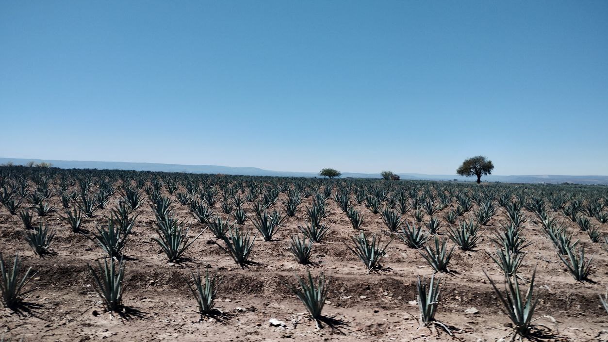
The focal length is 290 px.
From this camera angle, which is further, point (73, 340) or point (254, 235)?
point (254, 235)

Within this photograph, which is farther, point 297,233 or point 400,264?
point 297,233

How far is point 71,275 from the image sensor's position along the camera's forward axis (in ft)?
14.0

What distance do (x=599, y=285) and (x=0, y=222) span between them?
461 inches

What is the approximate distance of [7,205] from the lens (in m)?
8.08

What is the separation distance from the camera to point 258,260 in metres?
5.07

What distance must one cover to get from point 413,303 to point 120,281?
3490 millimetres

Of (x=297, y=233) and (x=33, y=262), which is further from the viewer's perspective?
(x=297, y=233)

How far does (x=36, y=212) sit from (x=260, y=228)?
6.86 meters

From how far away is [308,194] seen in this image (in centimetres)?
1523

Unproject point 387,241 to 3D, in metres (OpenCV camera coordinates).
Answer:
(1.81, 1.52, 6.32)

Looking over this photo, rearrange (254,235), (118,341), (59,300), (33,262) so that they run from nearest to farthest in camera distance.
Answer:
(118,341), (59,300), (33,262), (254,235)

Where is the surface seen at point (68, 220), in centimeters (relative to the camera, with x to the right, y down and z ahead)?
(-489, 105, 607)

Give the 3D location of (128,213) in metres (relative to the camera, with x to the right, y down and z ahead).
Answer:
(-4.71, 1.16, 7.86)

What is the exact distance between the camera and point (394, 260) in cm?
511

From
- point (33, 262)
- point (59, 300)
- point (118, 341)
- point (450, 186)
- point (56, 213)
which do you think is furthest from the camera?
point (450, 186)

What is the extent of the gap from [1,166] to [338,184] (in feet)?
138

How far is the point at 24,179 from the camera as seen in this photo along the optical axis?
58.9ft

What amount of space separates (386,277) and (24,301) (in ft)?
15.1

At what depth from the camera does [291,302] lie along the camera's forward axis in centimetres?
373

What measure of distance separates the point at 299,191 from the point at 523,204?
9.69 m

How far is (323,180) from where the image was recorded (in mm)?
34978

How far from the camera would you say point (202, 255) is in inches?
206
